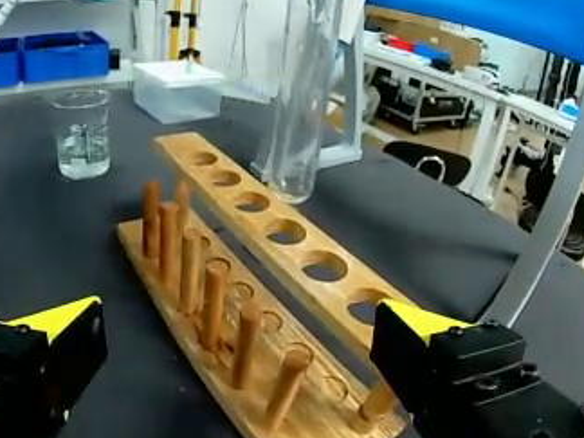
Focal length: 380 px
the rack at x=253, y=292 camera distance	10.0 inches
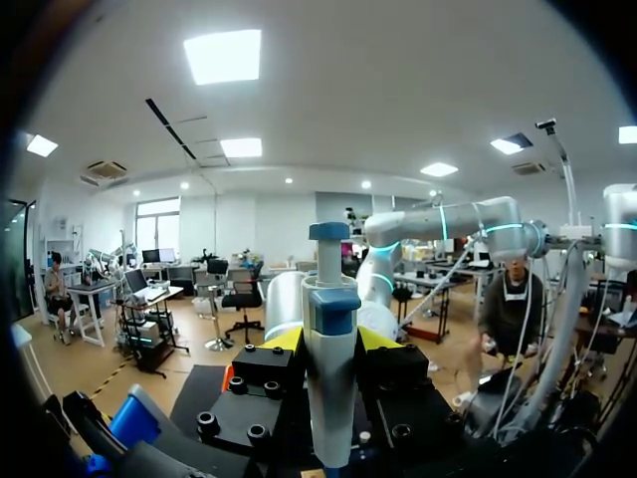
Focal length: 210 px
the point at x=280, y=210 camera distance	200.6 inches
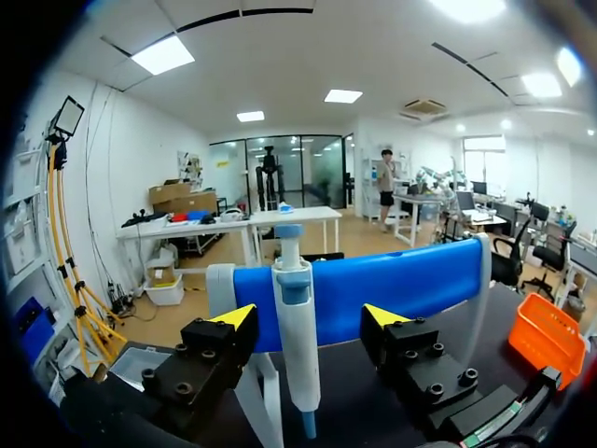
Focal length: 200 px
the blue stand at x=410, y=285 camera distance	5.9 inches
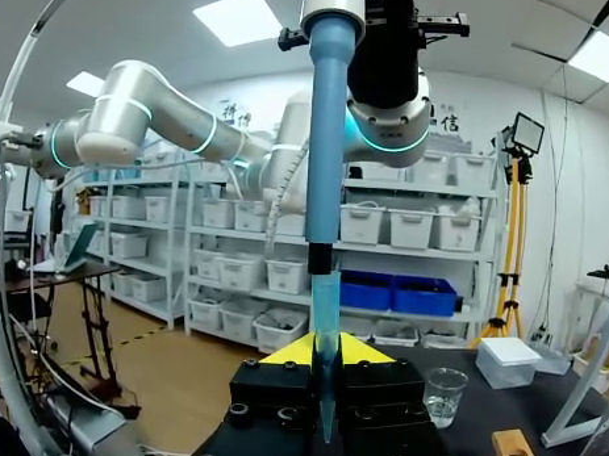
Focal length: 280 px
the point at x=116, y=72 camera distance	13.5 inches
